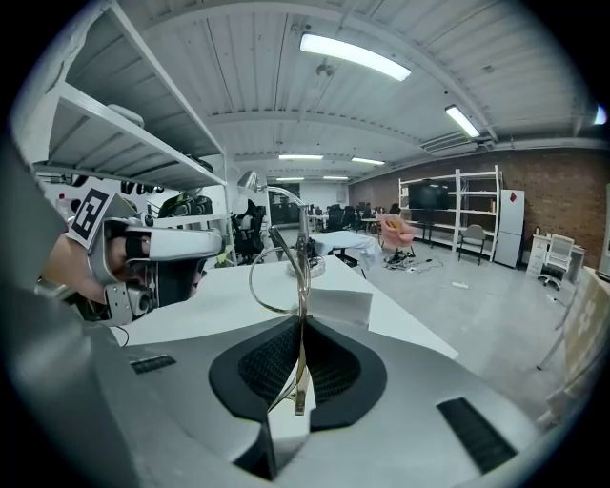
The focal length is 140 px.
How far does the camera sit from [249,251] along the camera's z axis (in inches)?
101.57

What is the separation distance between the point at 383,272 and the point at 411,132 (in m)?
3.434

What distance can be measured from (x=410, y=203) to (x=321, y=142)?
3167 millimetres

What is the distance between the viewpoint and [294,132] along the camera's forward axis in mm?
2827

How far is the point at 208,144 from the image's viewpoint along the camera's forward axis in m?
1.225

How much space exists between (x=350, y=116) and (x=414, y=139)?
2.018 m

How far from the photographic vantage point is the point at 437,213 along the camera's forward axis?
3016 mm

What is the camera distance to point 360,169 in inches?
179.99

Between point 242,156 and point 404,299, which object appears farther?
point 242,156

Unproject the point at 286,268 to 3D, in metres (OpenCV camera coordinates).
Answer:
(-0.080, 0.100, 0.583)

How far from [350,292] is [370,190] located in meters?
5.543

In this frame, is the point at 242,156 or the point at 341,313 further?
the point at 242,156

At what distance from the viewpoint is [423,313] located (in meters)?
1.160

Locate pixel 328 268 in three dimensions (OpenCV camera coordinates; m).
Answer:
(0.088, 0.095, 0.552)

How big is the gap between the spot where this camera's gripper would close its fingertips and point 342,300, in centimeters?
20.9

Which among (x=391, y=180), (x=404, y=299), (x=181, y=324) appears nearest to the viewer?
(x=181, y=324)

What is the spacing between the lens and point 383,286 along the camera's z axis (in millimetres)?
1742

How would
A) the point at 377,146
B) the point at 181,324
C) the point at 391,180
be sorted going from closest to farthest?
the point at 181,324, the point at 377,146, the point at 391,180

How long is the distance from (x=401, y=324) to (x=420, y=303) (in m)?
1.612

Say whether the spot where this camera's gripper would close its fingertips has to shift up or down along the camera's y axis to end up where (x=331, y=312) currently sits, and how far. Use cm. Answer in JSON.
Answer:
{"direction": "down", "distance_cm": 8.9}

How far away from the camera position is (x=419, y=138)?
265.4 centimetres

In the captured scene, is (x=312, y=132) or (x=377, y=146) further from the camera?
(x=377, y=146)

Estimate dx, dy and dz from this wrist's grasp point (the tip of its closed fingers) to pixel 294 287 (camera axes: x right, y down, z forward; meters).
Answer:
(-0.030, 0.082, 0.328)

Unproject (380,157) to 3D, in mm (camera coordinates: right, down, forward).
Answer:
(2495, -2881, 4051)

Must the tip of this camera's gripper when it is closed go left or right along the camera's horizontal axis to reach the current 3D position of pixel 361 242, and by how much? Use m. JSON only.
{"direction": "right", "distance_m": 0.592}

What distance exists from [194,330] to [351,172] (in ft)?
17.896

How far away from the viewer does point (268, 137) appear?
2.936 meters
